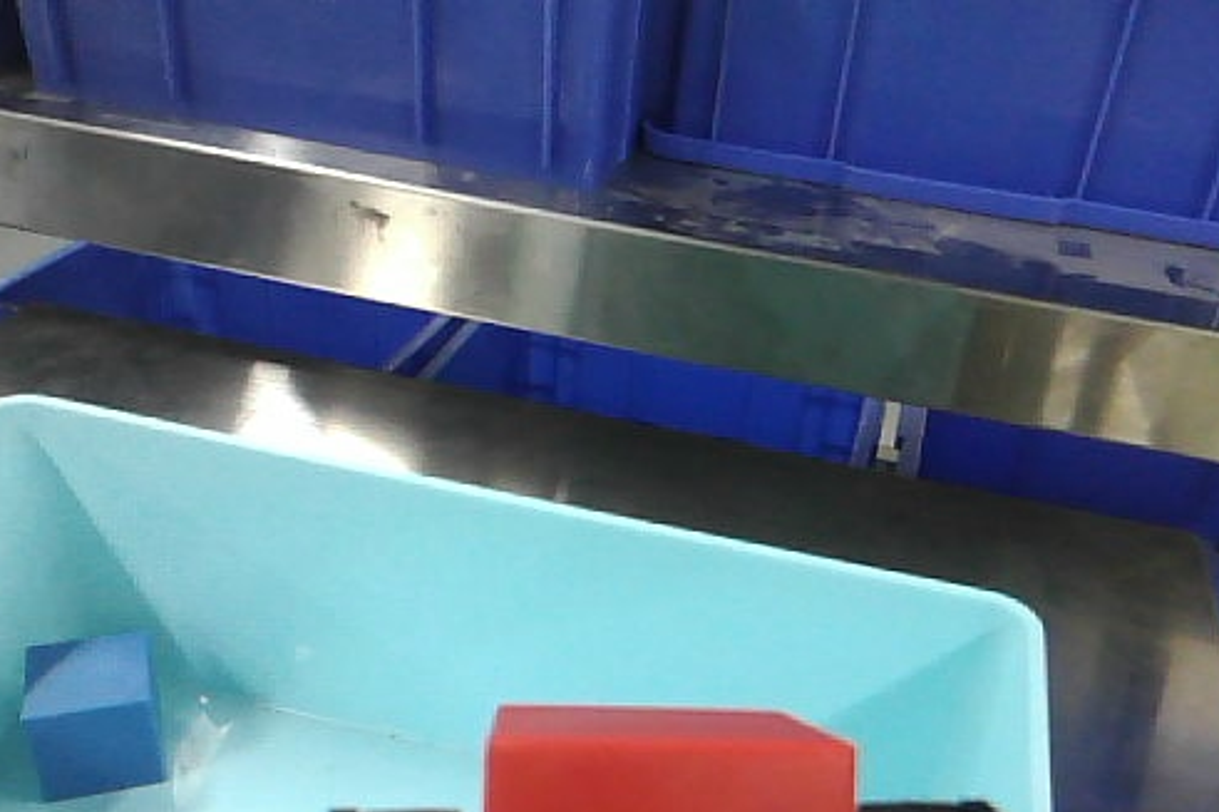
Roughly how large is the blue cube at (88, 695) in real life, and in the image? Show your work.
True span ≈ 4.7 cm
Edges: (81, 640), (103, 792)
Span in the image = √((103 − 81)² + (792 − 640)²) = 154 px
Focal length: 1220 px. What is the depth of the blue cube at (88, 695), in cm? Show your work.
Distance = focal length × true span ÷ span in the image = 1220 × 4.7 ÷ 154 = 37.2 cm
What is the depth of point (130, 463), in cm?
38.1
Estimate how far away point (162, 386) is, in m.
0.595
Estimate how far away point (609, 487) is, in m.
0.558
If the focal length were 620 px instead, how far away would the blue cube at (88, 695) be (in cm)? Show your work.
Distance = focal length × true span ÷ span in the image = 620 × 4.7 ÷ 154 = 18.9 cm
